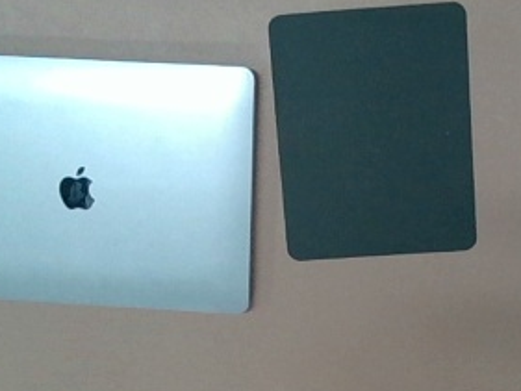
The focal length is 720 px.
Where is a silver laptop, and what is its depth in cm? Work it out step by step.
Position in the image: (89, 182)
Edges: (67, 301), (78, 60)
Apparent size = √((78 − 67)² + (301 − 60)²) = 241 px
True size ≈ 20.9 cm
Depth = focal length × true size / apparent size = 720 × 20.9 / 241 = 62.4 cm
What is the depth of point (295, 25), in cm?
59.7
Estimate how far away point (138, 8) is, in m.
0.597
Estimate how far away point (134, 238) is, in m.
0.621
